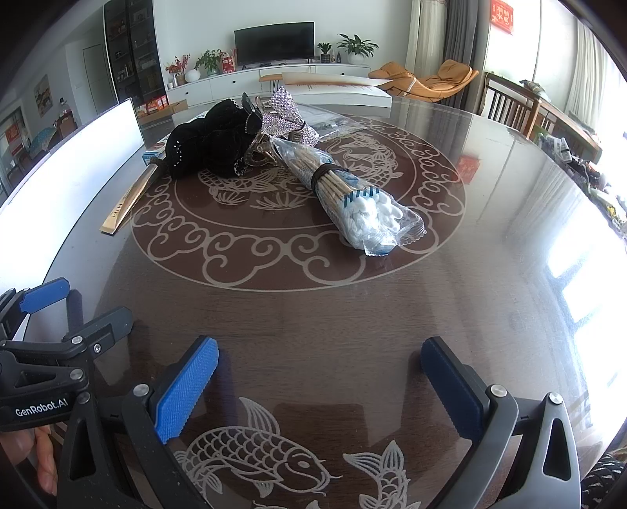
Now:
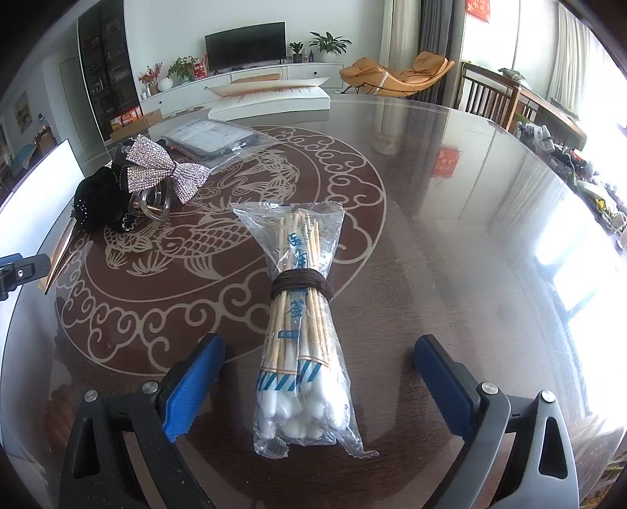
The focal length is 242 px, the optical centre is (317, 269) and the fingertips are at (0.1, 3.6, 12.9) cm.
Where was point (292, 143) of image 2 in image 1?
[376, 130]
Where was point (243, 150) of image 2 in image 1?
[342, 127]
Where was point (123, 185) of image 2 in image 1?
[249, 129]
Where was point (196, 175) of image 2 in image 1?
[313, 138]
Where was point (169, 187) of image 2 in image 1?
[293, 141]
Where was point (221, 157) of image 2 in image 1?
[324, 129]
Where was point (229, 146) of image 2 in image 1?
[327, 123]
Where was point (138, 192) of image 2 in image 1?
[270, 137]
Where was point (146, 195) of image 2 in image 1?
[275, 142]
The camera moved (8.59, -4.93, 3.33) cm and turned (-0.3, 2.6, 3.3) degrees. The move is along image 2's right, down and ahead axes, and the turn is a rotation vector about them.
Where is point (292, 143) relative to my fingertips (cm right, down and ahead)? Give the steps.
Match in image 1: (376, 130)
Lens distortion: too large to triangulate
Estimated depth ≈ 25.7 cm
Right of the camera ≈ -2.9 cm
Down from the camera ≈ -14.8 cm
Offset = (right, down, depth) - fingertips = (-2.9, -14.8, 25.7) - (0.1, 3.6, 12.9) = (-3.0, -18.4, 12.8) cm
Would closing now pinch that exact spot? no
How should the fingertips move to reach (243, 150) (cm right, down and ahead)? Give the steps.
Match in image 1: (342, 127)
Lens distortion: too large to triangulate
Estimated depth ≈ 22.9 cm
Right of the camera ≈ -7.9 cm
Down from the camera ≈ -12.8 cm
Offset = (right, down, depth) - fingertips = (-7.9, -12.8, 22.9) - (0.1, 3.6, 12.9) = (-8.0, -16.4, 10.0) cm
Would closing now pinch that exact spot? no
